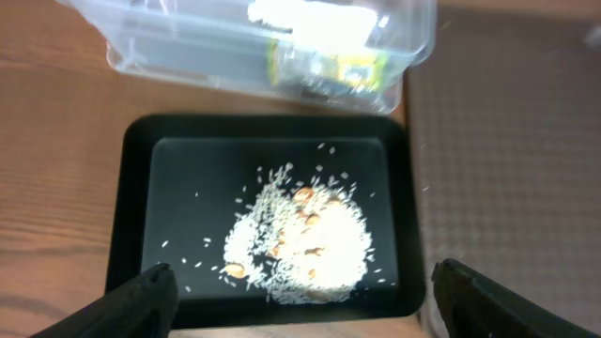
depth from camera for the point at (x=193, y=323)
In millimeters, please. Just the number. 271
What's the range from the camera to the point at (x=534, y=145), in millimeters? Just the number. 357
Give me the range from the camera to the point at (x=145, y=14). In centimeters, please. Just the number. 24.2
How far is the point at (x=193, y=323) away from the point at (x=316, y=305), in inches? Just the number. 4.4
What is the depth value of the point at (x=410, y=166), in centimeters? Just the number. 29.7
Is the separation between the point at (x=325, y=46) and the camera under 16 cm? No
